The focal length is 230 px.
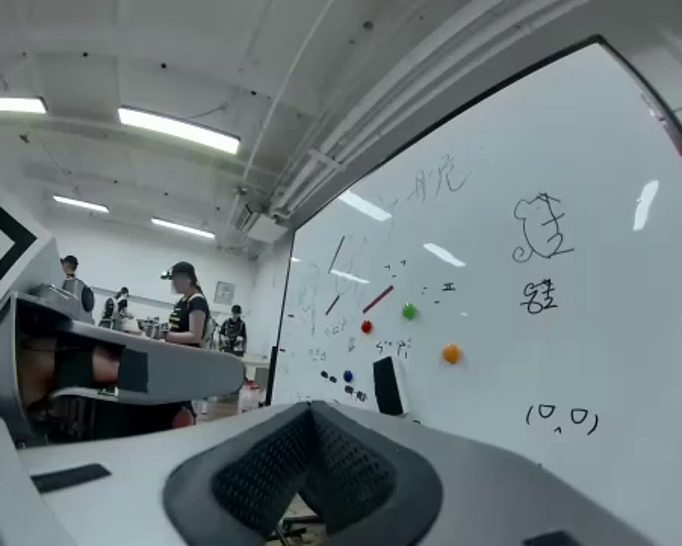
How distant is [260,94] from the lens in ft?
6.911

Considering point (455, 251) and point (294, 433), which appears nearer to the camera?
point (294, 433)

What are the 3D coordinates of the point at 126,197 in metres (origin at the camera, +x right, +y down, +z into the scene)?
(-4.320, -1.666, 3.399)

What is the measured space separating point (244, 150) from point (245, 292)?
340.8 centimetres

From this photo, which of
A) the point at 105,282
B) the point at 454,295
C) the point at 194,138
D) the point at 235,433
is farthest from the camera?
the point at 105,282

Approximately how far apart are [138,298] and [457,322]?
5931 mm

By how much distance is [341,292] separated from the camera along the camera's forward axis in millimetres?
663

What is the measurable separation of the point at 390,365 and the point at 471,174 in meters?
0.396

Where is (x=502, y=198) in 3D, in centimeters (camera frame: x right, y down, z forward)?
(27.2, -12.6, 34.3)

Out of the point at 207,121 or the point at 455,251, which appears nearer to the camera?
the point at 455,251

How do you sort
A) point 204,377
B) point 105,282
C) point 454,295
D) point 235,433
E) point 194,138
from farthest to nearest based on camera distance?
point 105,282, point 194,138, point 454,295, point 204,377, point 235,433

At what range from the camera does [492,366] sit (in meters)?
0.293

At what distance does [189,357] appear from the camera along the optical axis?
8.7 cm

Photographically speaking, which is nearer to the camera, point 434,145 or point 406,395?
point 406,395

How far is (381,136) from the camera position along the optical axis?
174.0 centimetres

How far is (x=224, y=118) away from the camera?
2.318 metres

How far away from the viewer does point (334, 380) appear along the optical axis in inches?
22.75

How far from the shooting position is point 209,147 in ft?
8.782

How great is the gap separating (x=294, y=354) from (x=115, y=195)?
5.474m

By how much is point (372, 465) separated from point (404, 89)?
6.447 ft

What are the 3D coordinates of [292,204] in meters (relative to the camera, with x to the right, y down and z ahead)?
(-0.645, -0.938, 3.014)

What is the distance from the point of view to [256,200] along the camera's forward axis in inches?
141.57

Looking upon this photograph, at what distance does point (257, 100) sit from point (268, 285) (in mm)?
3249
